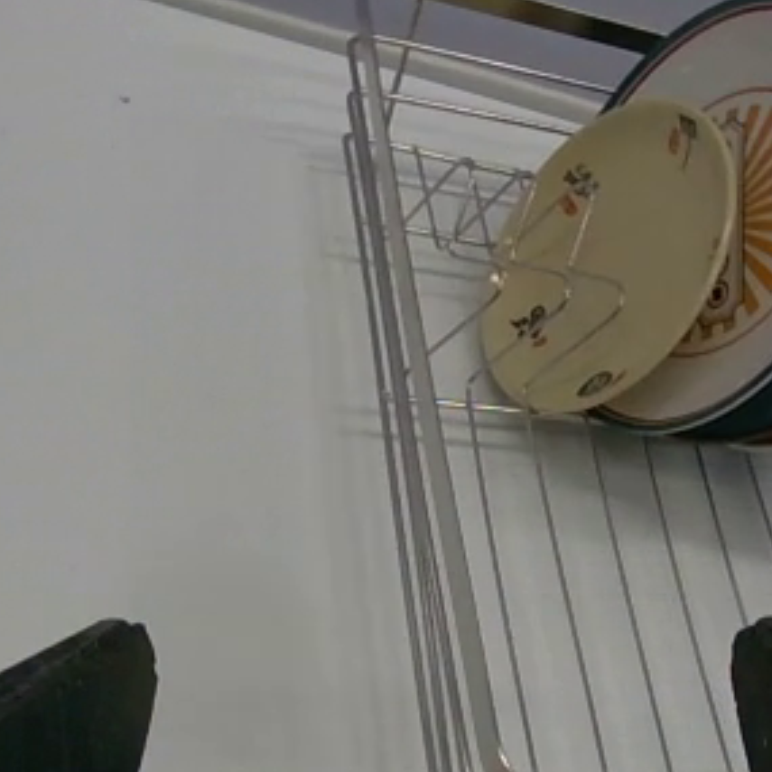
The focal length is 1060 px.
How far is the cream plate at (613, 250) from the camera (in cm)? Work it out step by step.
Real size ≈ 14.8 cm
Edge pixels: (518, 399), (702, 115)
Size in pixels = √((702 - 518)² + (399 - 115)²) = 338 px
Distance = focal length × real size / size in pixels = 1060 × 14.8 / 338 = 46.4 cm
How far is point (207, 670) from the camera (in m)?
0.393
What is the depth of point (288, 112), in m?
0.571
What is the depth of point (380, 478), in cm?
46.7
